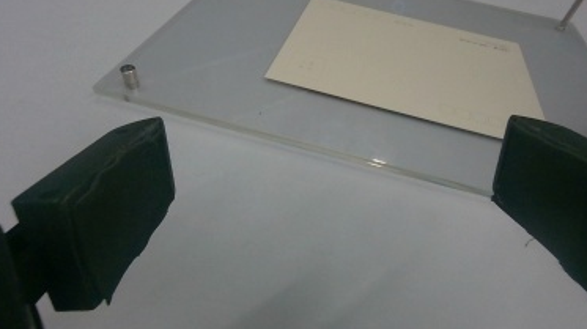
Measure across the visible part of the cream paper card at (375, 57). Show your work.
Physical span: about 18.2 cm
Opposite edges: (290, 36), (535, 97)
Span in the image = sqrt((535 - 290)^2 + (97 - 36)^2) = 252 px
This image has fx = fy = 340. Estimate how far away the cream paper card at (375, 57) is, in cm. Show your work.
Depth = focal length * physical span / span in the image = 340 * 18.2 / 252 = 24.6 cm
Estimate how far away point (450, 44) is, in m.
0.280
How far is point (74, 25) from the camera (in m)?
0.235
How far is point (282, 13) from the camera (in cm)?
28.1
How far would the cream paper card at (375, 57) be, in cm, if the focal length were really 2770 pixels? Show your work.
Depth = focal length * physical span / span in the image = 2770 * 18.2 / 252 = 200.1 cm
